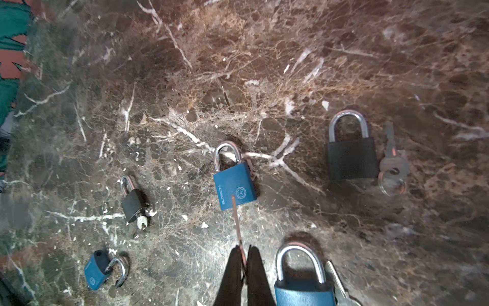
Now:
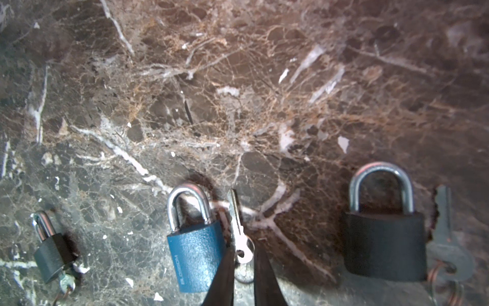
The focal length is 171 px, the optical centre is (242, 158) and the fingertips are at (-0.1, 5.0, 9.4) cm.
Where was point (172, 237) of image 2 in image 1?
[216, 174]
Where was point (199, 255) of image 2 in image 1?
[234, 182]
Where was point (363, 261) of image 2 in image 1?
[338, 170]
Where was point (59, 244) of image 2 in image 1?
[138, 195]
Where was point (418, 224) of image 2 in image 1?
[371, 142]
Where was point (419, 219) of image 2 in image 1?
[371, 139]
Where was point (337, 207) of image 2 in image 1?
[323, 145]
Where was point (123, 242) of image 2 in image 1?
[181, 190]
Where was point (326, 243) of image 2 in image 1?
[318, 169]
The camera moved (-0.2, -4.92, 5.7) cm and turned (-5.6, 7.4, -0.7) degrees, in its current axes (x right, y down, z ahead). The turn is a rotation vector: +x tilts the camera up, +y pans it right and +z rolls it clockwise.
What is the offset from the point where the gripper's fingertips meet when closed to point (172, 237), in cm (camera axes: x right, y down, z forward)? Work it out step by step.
Match in image 1: (216, 174)
Lens distortion: small
With the camera's turn undone = (216, 174) rotated by (5.6, -7.4, 0.7) degrees = (193, 157)
Shift in y = 157 − 237 = -80 px
Pixels from centre = 157 − 158 = -1 px
Depth = (focal length × move down − pixels from centre × move ahead) ÷ shift = (171 × (-4.92) − (-1) × 5.7) ÷ (-80) = (-841.32 − (-5.7)) ÷ (-80) = -835.62 ÷ (-80) = 10.4 cm
Right of the camera ≈ -4.3 cm
Down from the camera ≈ 4.4 cm
From the fingertips = (right, down, depth) − fingertips = (-4.3, 4.4, 10.4) − (-0.1, 5.0, 9.4) = (-4.2, -0.6, 1.0) cm
Between the fingers? maybe
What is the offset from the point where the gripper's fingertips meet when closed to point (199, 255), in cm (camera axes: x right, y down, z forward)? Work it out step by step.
Match in image 1: (234, 182)
Lens distortion: small
With the camera's turn undone = (234, 182) rotated by (5.6, -7.4, 0.7) degrees = (212, 165)
Shift in y = 165 − 255 = -90 px
Pixels from centre = 165 − 158 = 7 px
Depth = (focal length × move down − pixels from centre × move ahead) ÷ shift = (171 × (-4.92) − 7 × 5.7) ÷ (-90) = (-841.32 − 39.9) ÷ (-90) = -881.22 ÷ (-90) = 9.8 cm
Right of the camera ≈ -2.5 cm
Down from the camera ≈ 5.2 cm
From the fingertips = (right, down, depth) − fingertips = (-2.5, 5.2, 9.8) − (-0.1, 5.0, 9.4) = (-2.4, 0.2, 0.4) cm
Between the fingers? maybe
